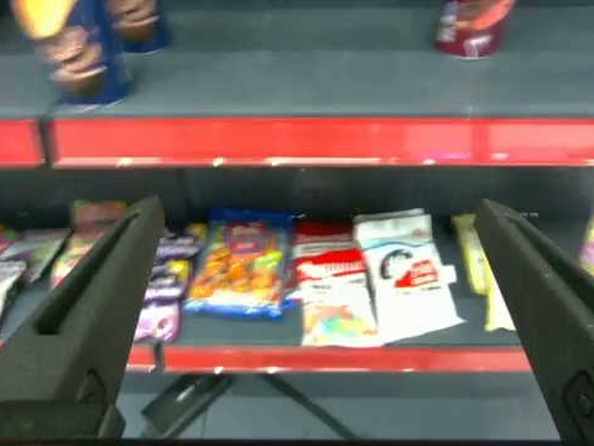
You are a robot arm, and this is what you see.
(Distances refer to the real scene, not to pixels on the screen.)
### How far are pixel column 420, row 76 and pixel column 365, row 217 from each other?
Looks like 41.6 cm.

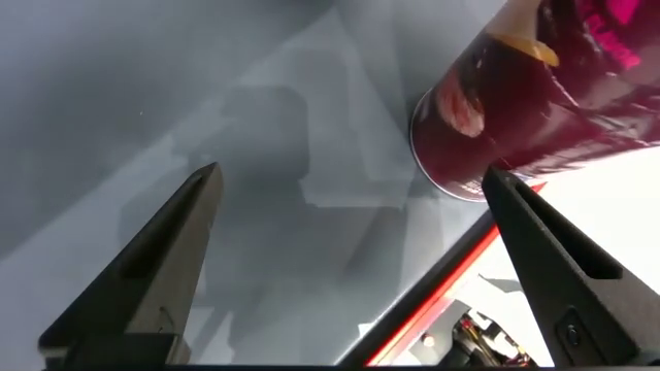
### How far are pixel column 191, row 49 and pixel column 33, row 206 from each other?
Looks like 11.3 cm.

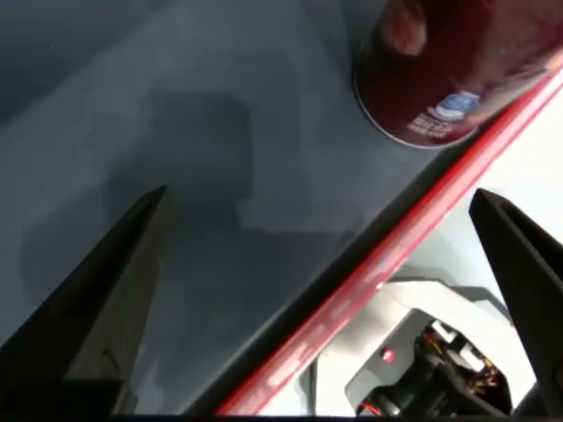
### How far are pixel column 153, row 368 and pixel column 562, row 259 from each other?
Looks like 14.8 cm.

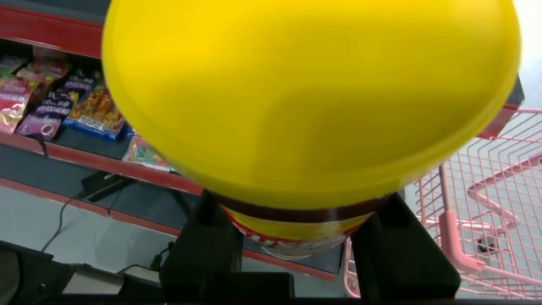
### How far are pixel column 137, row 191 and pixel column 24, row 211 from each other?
Looks like 50.0 cm.

